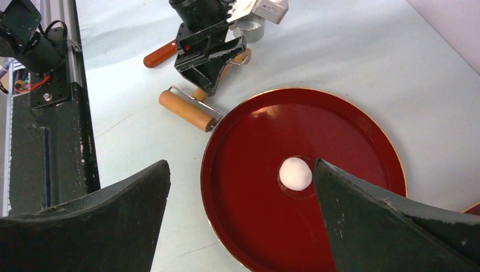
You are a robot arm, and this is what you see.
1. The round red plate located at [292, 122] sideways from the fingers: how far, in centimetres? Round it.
right by 9
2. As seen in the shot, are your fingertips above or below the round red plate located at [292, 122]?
Below.
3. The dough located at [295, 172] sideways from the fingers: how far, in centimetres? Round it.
right by 8
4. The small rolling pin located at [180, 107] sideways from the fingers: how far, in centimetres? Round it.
left by 10
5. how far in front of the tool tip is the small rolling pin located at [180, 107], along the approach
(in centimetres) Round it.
22
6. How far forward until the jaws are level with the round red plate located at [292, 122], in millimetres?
206
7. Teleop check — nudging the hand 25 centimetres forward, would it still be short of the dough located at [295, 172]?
No.
